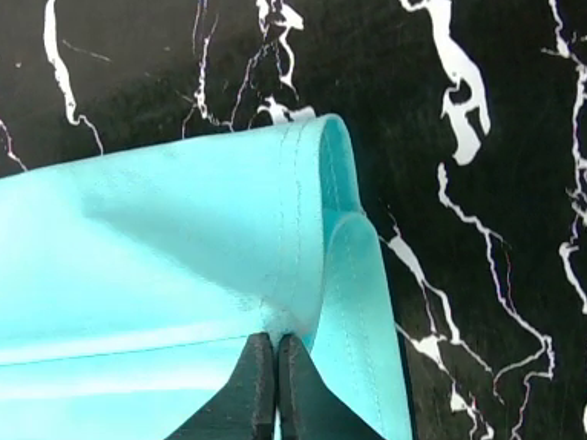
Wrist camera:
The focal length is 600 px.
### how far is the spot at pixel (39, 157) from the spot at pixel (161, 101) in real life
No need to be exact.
Approx. 62 mm.

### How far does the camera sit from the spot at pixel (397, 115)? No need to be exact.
Approx. 194 mm.

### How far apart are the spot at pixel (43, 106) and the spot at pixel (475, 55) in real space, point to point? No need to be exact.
Approx. 165 mm.

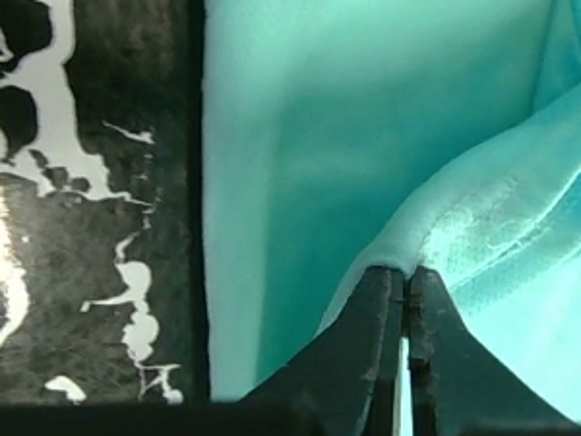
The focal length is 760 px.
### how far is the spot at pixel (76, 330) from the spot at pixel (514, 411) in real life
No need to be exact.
Approx. 125 mm.

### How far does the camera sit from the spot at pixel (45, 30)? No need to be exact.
Approx. 147 mm.

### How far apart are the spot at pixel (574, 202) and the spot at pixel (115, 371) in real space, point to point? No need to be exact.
Approx. 118 mm.

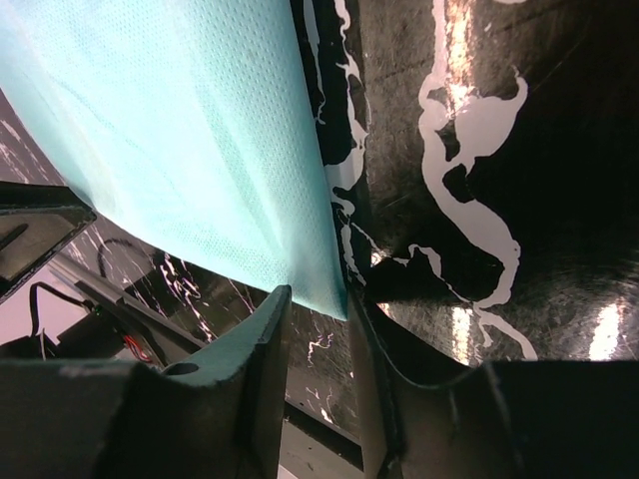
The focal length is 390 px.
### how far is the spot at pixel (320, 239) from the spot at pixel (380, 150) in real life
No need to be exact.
Approx. 37 mm.

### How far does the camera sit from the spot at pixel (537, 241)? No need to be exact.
Approx. 92 mm.

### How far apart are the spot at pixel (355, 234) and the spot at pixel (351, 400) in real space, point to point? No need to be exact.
Approx. 117 mm.

